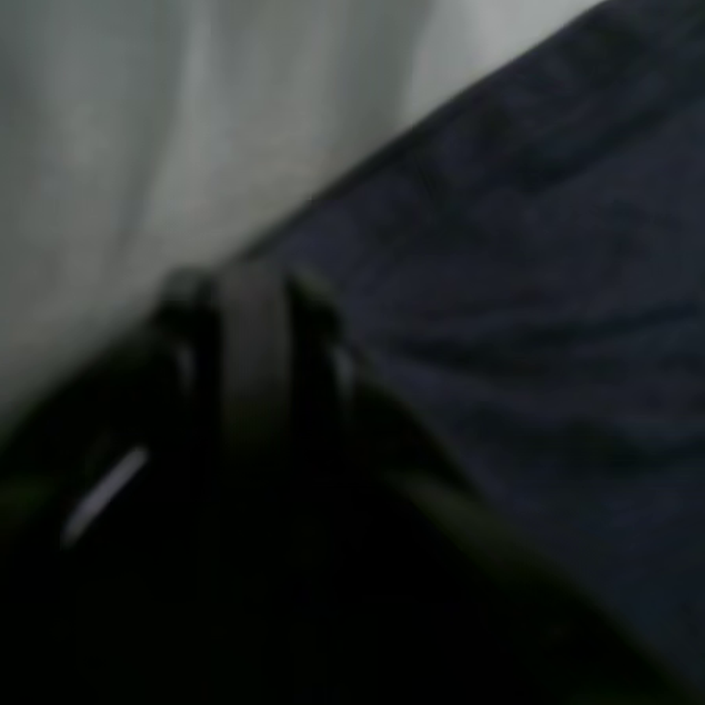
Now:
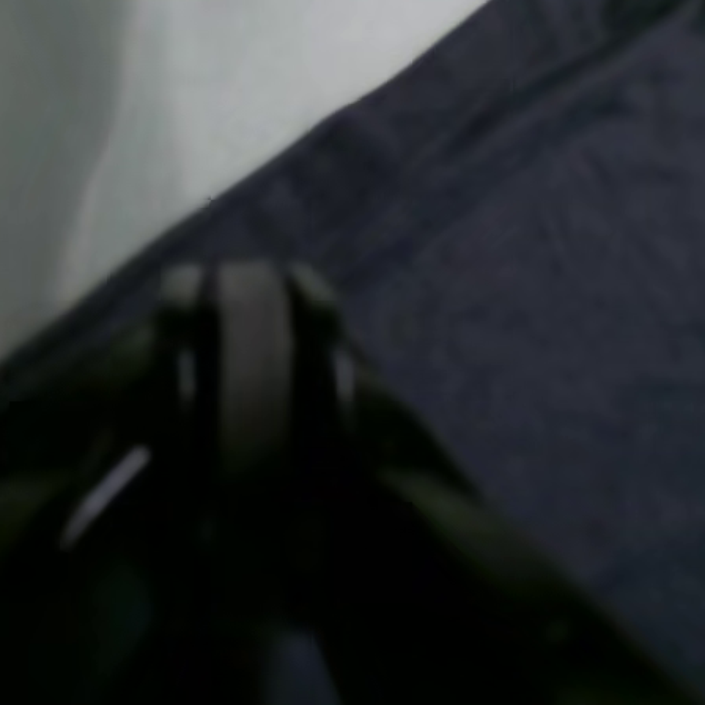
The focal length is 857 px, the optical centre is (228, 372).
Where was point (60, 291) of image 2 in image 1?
[402, 118]
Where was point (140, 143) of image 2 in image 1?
[452, 16]
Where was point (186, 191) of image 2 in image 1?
[485, 57]
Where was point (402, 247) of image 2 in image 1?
[655, 116]
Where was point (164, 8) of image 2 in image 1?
out of view
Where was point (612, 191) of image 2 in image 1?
out of view
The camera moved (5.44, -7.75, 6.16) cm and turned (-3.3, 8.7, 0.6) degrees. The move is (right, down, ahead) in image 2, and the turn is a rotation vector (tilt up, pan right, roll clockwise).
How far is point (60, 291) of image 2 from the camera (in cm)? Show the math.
In image 1: (402, 118)
Lens distortion: small
Corrected for the turn = (402, 118) rotated by (3.3, -8.7, -0.6) degrees = (269, 67)
Shift in y = 67 - 291 = -224 px
Pixels from centre = 67 - 372 = -305 px
Depth = (focal length × move down - pixels from centre × move ahead) / shift = (857 × (-7.75) - (-305) × 6.16) / (-224) = (-6641.75 - (-1878.8)) / (-224) = -4762.95 / (-224) = 21.3 cm
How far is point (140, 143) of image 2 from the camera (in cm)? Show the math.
In image 1: (452, 16)
Lens distortion: small
Corrected for the turn = (452, 16) rotated by (3.3, -8.7, -0.6) degrees = (317, -34)
Shift in x = 317 - 140 = 177 px
Pixels from centre = 317 - 228 = 89 px
Depth = (focal length × move right - pixels from centre × move ahead) / shift = (857 × 5.44 - 89 × 6.16) / 177 = (4662.08 - 548.24) / 177 = 4113.84 / 177 = 23.2 cm
